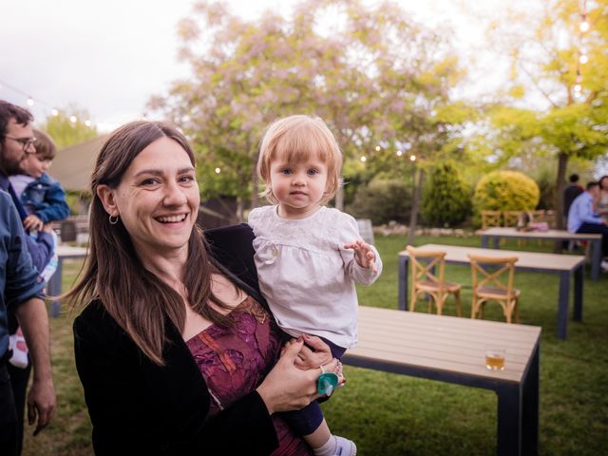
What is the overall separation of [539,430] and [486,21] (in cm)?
1164

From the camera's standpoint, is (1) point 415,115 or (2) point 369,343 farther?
(1) point 415,115

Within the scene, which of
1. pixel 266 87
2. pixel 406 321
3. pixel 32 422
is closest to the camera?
pixel 32 422

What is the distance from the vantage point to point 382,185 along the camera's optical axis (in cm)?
1933

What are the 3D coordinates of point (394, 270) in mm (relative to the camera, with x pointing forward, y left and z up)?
(10594, -2021, -942)

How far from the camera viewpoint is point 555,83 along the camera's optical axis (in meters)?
11.9

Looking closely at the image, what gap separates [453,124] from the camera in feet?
41.7

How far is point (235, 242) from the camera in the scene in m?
1.76

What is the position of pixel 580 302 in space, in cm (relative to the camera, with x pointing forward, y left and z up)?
(665, -387, -104)

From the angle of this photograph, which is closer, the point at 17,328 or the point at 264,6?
the point at 17,328

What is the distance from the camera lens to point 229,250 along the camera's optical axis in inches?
68.4

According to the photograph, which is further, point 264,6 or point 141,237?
point 264,6

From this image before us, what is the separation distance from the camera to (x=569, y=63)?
37.0ft

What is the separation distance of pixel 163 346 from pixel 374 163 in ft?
44.5

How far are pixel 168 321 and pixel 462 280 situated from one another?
8850 millimetres

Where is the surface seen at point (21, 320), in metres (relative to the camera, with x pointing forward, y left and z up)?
(1.95, 1.16, -0.38)

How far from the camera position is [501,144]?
11867 mm

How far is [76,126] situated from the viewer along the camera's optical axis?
33.0 m

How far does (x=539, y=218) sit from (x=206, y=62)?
11.2 metres

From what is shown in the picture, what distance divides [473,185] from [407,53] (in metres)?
9.69

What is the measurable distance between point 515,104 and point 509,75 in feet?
2.43

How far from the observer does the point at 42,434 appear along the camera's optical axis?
370 centimetres

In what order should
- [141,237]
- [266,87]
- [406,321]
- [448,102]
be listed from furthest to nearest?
[448,102] → [266,87] → [406,321] → [141,237]
